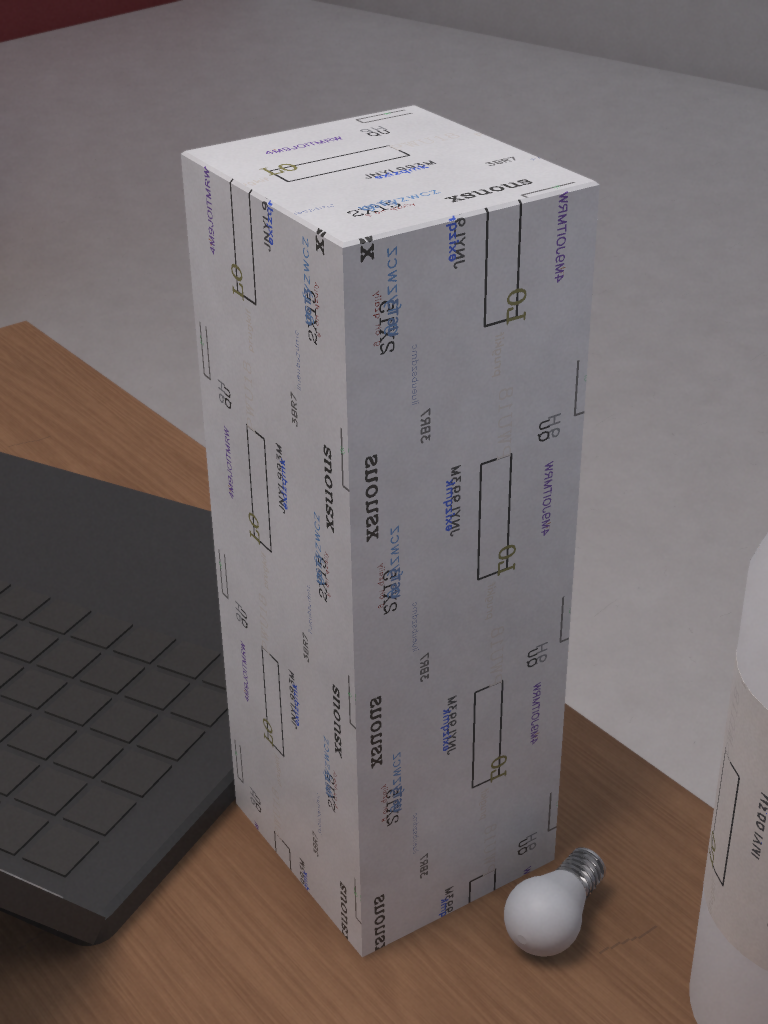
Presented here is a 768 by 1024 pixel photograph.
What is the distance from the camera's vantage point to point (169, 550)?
22.77 inches

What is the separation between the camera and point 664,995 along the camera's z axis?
40.5 cm

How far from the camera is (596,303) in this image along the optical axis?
2.493m

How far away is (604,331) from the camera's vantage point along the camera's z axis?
2.396 m

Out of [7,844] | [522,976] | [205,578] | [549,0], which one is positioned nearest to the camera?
[522,976]

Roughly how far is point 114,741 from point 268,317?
0.191 metres

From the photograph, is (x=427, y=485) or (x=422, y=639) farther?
(x=422, y=639)

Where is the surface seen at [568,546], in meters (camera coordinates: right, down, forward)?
(0.049, 0.009, 0.387)

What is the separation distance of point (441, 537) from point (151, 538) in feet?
0.822

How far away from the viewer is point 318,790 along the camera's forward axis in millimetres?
407

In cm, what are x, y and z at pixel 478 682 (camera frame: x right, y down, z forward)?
(2.5, 4.5, 39.2)

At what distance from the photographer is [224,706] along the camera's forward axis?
0.494 meters

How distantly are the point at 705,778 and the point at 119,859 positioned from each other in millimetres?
1130

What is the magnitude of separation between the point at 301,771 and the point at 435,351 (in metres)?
0.141

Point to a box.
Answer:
(393,497)

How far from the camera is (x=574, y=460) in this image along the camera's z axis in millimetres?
374

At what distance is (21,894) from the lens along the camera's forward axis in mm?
376

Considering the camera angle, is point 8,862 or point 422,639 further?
point 8,862
